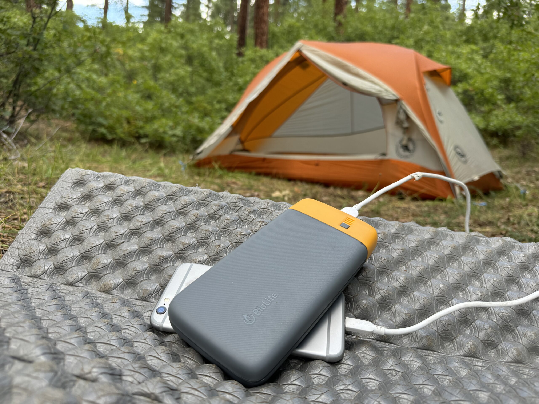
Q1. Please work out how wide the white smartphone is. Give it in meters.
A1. about 0.055 m

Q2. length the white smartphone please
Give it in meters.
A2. about 0.133 m

